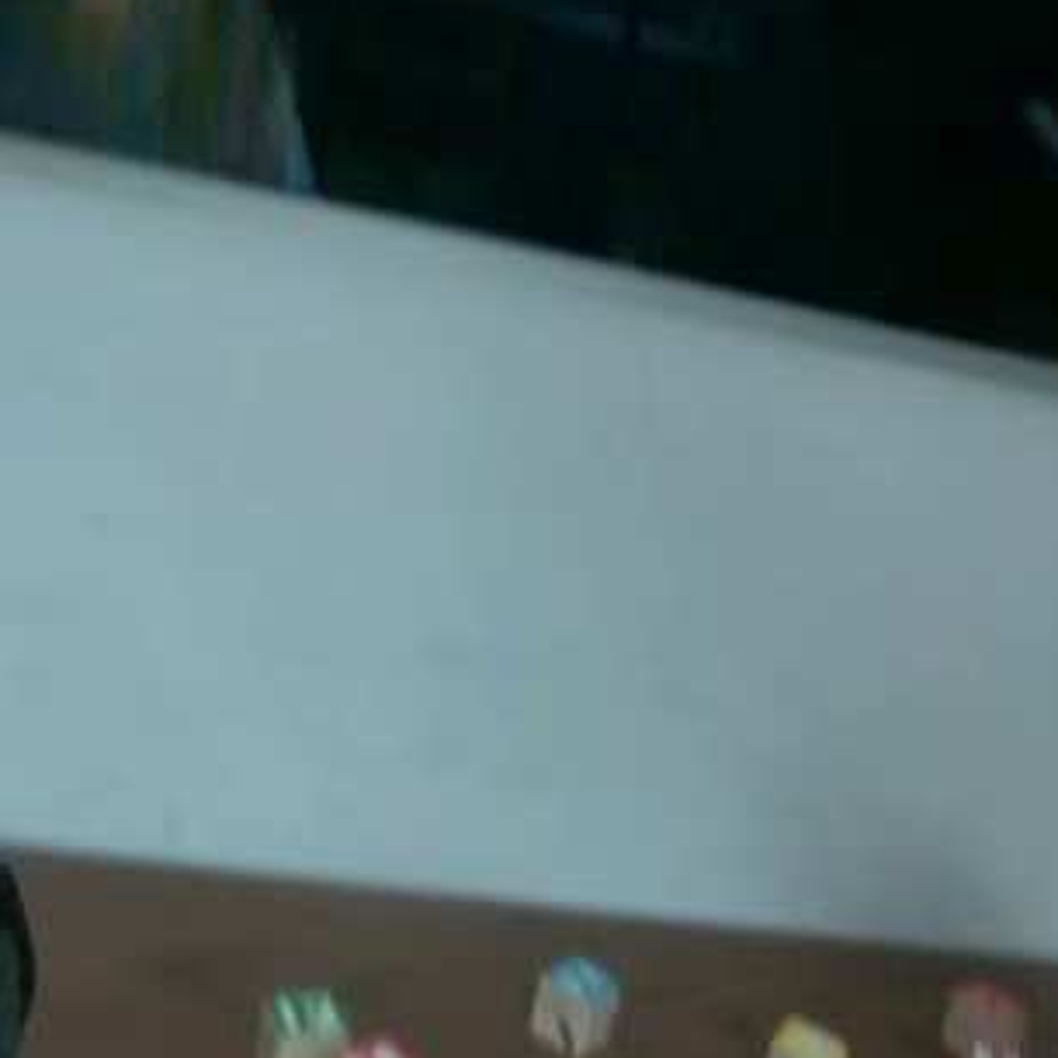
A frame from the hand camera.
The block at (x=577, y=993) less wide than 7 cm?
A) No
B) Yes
B
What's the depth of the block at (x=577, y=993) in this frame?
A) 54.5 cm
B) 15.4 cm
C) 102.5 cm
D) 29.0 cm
A
